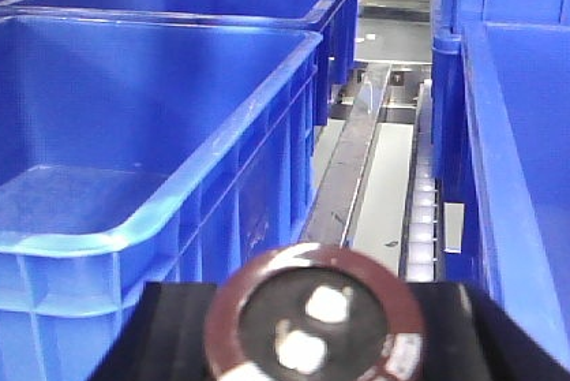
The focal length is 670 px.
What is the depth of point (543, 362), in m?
0.086
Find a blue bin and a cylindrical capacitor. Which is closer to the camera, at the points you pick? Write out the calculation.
Blue bin: at (108, 156), depth ~ 68.7 cm
Cylindrical capacitor: at (314, 333), depth ~ 8.8 cm
Comparison: 8.8 < 68.7
Closer to the camera: cylindrical capacitor
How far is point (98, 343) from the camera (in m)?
0.261
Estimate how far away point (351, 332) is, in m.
0.088
